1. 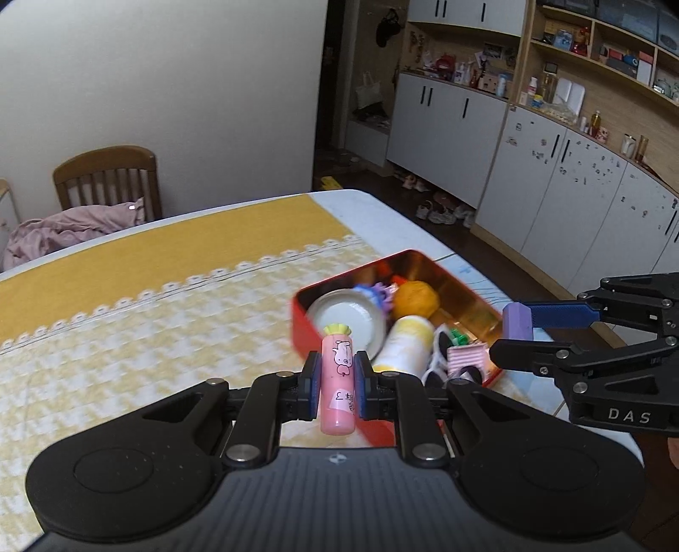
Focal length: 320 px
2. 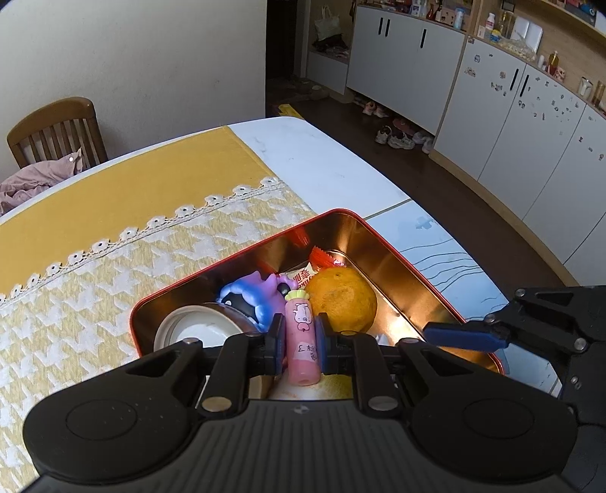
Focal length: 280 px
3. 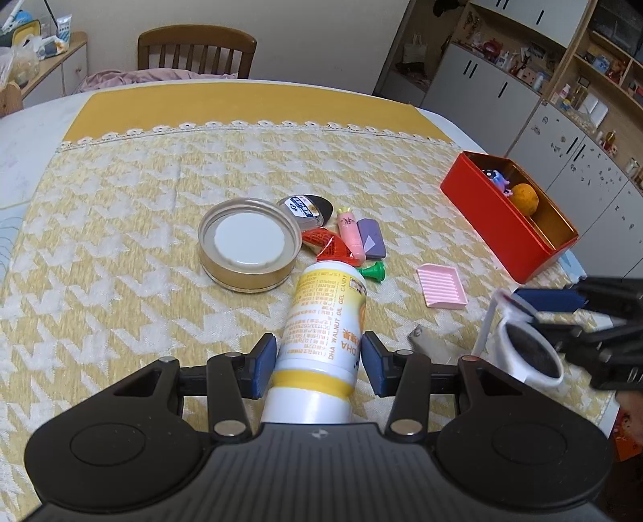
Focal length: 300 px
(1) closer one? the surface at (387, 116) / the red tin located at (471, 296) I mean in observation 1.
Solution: The red tin located at (471, 296)
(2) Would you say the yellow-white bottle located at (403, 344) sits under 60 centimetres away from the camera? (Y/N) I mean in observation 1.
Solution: Y
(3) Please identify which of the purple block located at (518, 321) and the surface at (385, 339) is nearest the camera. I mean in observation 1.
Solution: The purple block located at (518, 321)
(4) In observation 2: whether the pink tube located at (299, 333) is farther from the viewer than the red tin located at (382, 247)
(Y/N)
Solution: N
